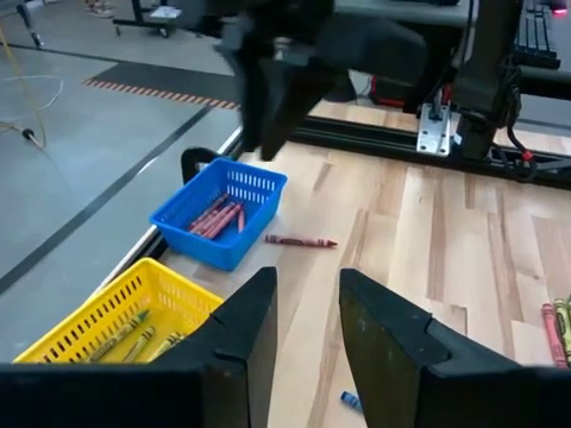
- what is distance of the spot at column 371, row 152 to the camera
Report lengths in cm. Digits only.
= 65.8
- Could you work out the distance between the spot at column 127, row 56 and the spot at column 155, row 352, in cm? Digits only.
= 376.2
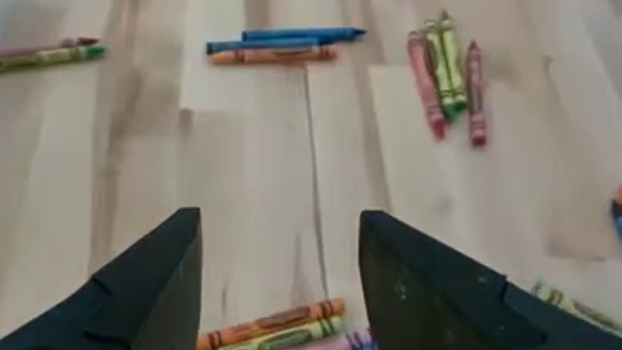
- what is distance of the spot at column 28, row 7 to the camera
Report lengths in cm. Digits only.
= 38.3
- Could you work out the distance between the spot at column 485, row 78 and the spot at column 519, row 121, in cm? Digits only.
= 4.0
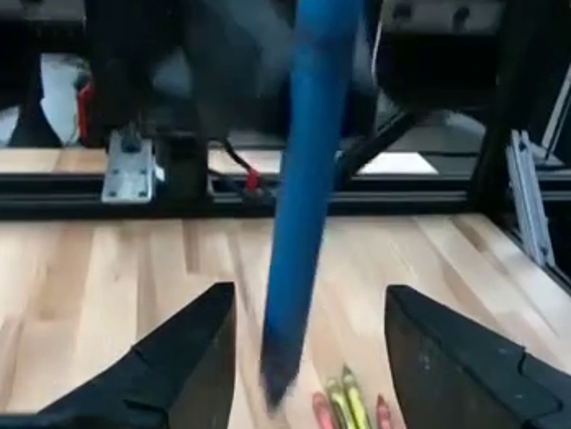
- what is distance of the spot at column 40, row 385 to the camera
Report lengths in cm. Digits only.
= 35.1
- Could you work out the distance between the spot at column 40, row 385 and the spot at column 174, row 254, in cm? Digits only.
= 18.0
